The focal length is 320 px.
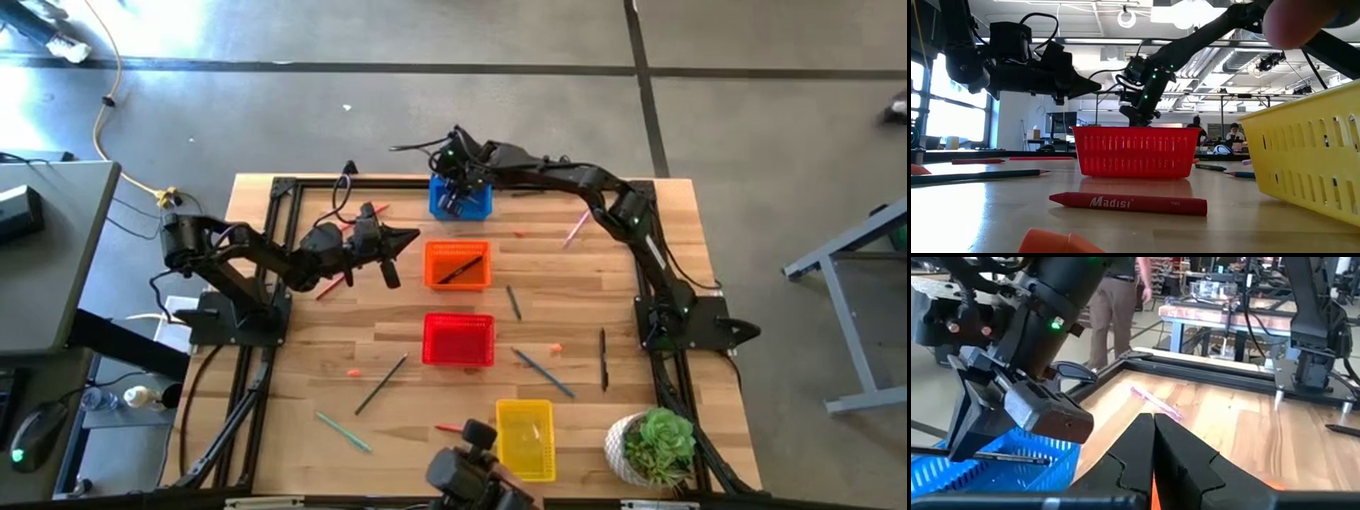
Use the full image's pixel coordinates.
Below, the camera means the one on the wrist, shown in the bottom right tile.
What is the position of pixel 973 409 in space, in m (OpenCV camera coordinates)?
(-0.116, 0.019, 0.224)

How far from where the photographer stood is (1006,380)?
219mm

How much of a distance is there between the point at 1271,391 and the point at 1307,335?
0.12 metres

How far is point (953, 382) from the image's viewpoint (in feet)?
8.79

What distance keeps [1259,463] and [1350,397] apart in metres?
0.28

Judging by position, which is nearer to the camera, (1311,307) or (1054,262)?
(1054,262)

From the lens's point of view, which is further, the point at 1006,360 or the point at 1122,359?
the point at 1122,359

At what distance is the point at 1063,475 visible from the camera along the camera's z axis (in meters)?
0.30

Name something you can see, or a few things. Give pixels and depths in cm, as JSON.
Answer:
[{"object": "blue bin", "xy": [980, 475], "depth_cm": 32.6}]

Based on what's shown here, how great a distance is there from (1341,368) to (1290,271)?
21.0 cm

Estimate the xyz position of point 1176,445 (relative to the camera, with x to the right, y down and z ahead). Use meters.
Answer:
(0.010, 0.015, 0.079)

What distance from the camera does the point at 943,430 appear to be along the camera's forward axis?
1.97m

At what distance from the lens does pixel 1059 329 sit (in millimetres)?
221

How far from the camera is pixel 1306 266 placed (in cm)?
46.0

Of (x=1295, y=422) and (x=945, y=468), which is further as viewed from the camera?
(x=1295, y=422)

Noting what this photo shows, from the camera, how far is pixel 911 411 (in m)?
2.18

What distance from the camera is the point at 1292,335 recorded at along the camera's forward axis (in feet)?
1.87

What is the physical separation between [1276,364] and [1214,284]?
4.053ft
